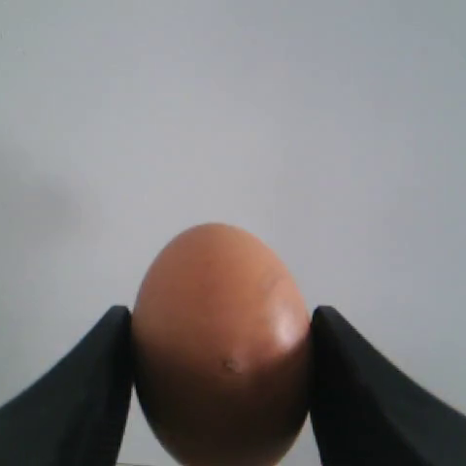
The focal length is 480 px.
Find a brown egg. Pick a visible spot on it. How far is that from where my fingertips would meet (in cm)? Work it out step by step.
Where the fingertips would meet: pixel (222, 340), depth ~ 12.0 cm
Brown egg: pixel (220, 322), depth ~ 9.3 cm
Ahead = object depth - fingertip depth = 9.3 - 12.0 = -2.7 cm
Right of the fingertips ~ 0.0 cm
Down from the fingertips ~ -1.1 cm
Total distance = sqrt(ahead**2 + right**2 + down**2) = sqrt((-2.7)**2 + 0.0**2 + (-1.1)**2) = 2.9 cm
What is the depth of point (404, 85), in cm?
45.4
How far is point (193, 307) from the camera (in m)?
0.095
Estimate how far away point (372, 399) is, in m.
0.078
